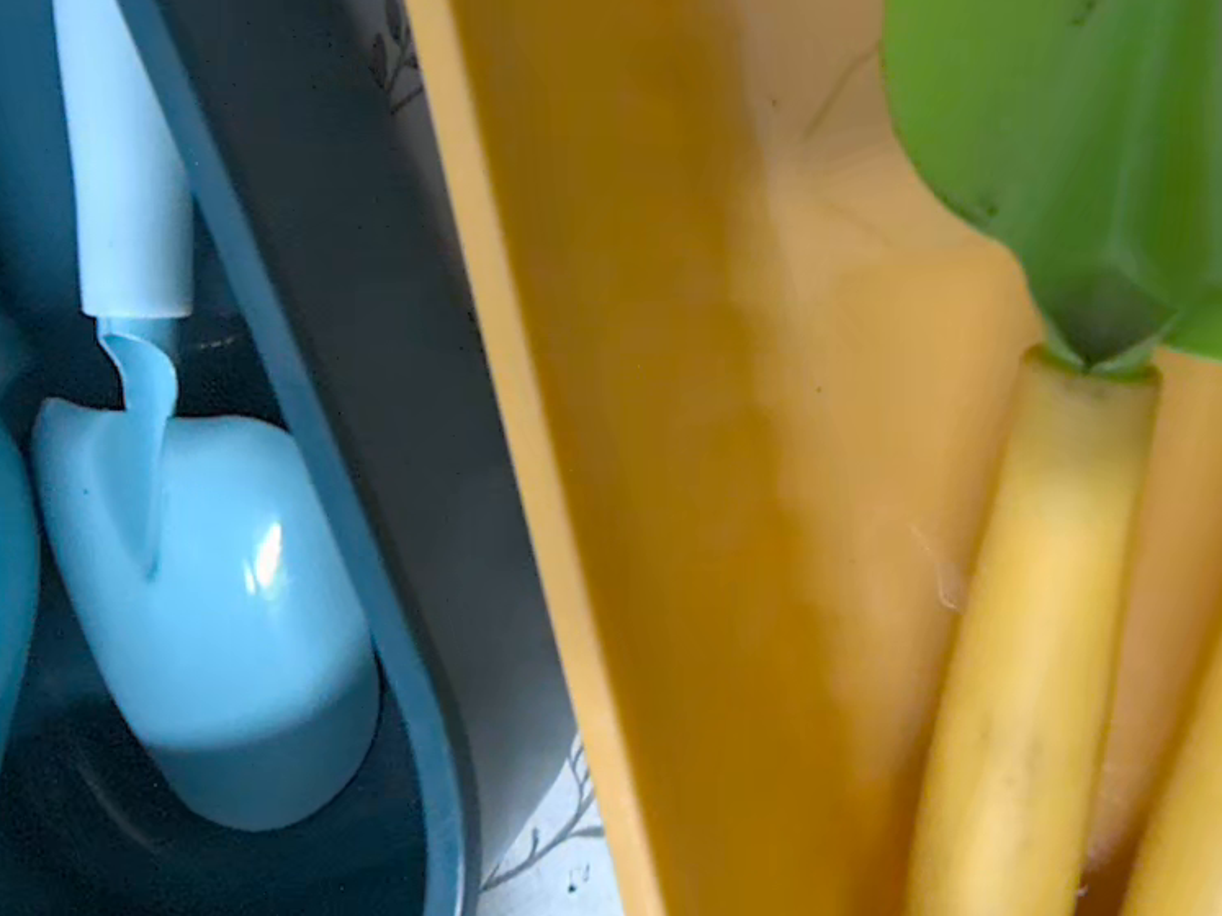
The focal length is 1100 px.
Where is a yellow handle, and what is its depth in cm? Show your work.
Position in the image: (1011, 735)
Endpoints: (943, 697), (1104, 725)
Apparent size = sqrt((1104 - 943)**2 + (725 - 697)**2) = 163 px
True size ~ 2.1 cm
Depth = focal length * true size / apparent size = 1100 * 2.1 / 163 = 14.2 cm
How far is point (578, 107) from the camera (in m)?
0.137
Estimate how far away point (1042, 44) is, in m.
0.129
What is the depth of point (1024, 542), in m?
0.138
